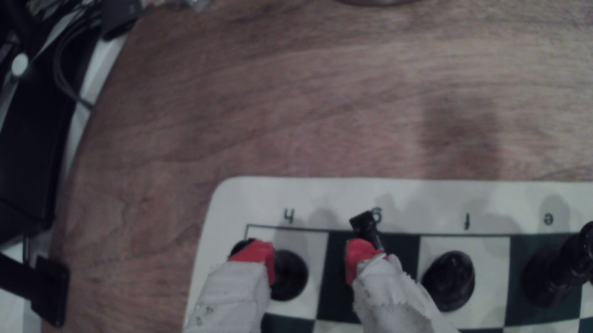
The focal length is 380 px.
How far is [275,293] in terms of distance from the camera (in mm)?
140

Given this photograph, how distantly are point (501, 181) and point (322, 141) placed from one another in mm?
83

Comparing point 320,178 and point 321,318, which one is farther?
point 320,178

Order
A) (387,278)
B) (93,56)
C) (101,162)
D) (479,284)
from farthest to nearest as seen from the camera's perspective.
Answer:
1. (93,56)
2. (101,162)
3. (479,284)
4. (387,278)

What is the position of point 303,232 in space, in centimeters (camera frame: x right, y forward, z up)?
(-0.3, 15.7, -2.4)

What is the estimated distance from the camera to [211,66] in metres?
0.22

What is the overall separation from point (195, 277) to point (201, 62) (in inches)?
5.38

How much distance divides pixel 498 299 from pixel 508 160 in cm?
5.9

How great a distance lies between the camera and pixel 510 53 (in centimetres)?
16.3

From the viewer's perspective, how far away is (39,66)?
0.36 metres

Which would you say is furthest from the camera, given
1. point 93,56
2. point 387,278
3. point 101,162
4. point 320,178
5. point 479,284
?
point 93,56

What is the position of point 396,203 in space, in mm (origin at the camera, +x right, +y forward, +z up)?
(34, 150, -12)

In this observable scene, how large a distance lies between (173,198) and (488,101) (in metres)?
0.16

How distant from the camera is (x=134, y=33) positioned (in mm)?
284

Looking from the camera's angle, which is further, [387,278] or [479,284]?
[479,284]

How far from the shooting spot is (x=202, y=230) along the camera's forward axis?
0.565ft

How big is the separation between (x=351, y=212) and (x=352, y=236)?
1.0cm

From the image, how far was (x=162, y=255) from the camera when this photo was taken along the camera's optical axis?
0.17 metres

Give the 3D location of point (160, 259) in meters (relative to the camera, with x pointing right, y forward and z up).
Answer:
(-0.076, 0.174, -0.043)

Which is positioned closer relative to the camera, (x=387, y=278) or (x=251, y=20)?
(x=387, y=278)

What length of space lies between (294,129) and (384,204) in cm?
5.8

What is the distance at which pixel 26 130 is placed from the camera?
28.9cm

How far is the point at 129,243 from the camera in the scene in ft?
0.60
